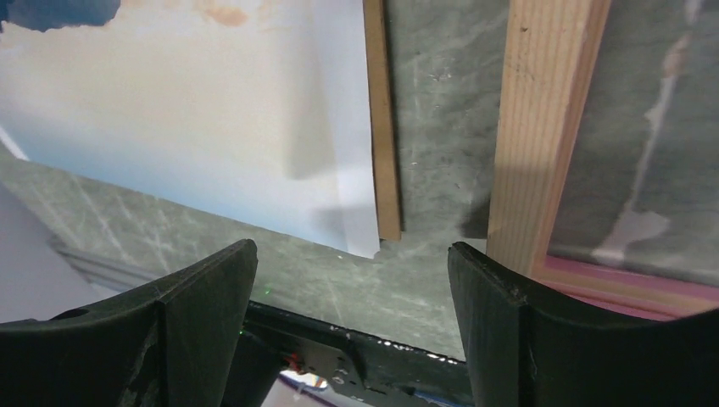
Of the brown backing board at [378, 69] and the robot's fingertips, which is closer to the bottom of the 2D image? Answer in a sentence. The robot's fingertips are nearer the bottom of the 2D image than the brown backing board at [378, 69].
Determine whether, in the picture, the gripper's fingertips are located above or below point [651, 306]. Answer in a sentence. The gripper's fingertips appear above point [651, 306] in the picture.
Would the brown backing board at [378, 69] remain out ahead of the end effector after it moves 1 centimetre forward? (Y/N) Y
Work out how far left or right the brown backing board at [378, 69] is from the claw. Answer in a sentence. The lateral shift required before the jaws line up with the brown backing board at [378, 69] is 1.0 centimetres to the right.
